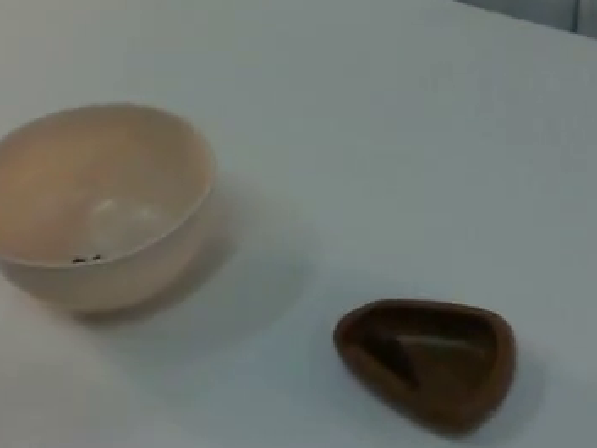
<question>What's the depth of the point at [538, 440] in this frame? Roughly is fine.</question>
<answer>I'd estimate 51 centimetres.</answer>
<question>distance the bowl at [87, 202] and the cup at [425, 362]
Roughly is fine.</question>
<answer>Roughly 24 centimetres in a straight line.</answer>
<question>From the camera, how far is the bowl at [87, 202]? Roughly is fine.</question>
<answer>65 centimetres.</answer>
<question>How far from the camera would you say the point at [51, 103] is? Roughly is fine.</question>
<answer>Its depth is about 76 centimetres.</answer>
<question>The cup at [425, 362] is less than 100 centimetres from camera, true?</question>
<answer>Yes.</answer>
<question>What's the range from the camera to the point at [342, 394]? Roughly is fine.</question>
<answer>Roughly 54 centimetres.</answer>
